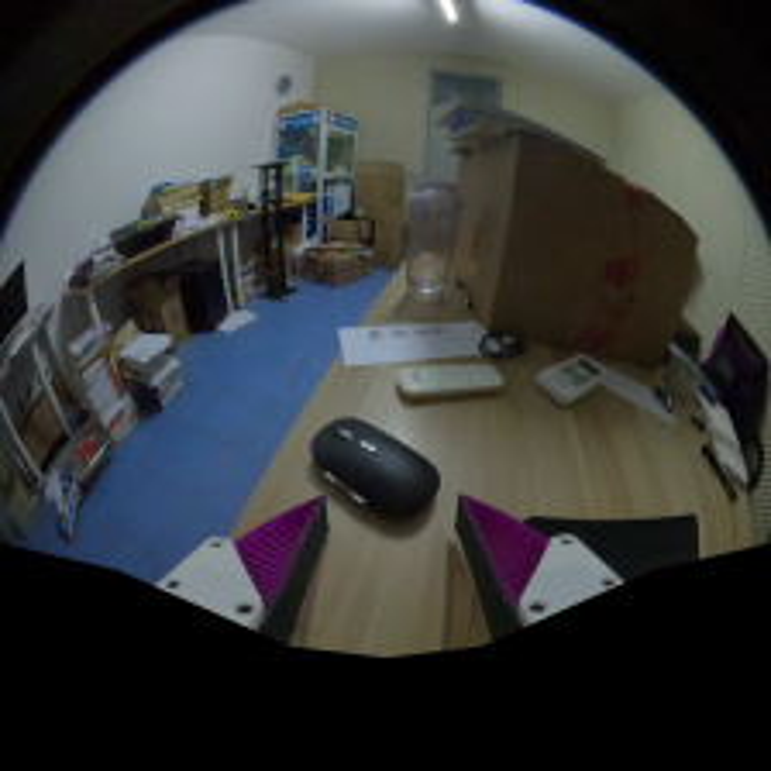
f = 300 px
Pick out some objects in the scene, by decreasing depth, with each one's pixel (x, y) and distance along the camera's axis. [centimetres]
large cardboard box: [359, 232], 281.9 cm
large cardboard box: [390, 228], 280.2 cm
large cardboard box: [380, 187], 262.4 cm
large cardboard box: [339, 263], 239.7 cm
black metal rack: [277, 287], 236.6 cm
white paper sheet: [242, 318], 201.6 cm
large cardboard box: [153, 301], 139.9 cm
book stack: [146, 363], 105.4 cm
clear plastic bottle: [435, 204], 40.6 cm
white paper sheet: [407, 342], 39.9 cm
white paper sheet: [617, 383], 35.8 cm
large cardboard box: [555, 249], 32.9 cm
white calculator: [569, 380], 32.4 cm
white remote control: [438, 380], 31.4 cm
black computer mouse: [376, 469], 20.4 cm

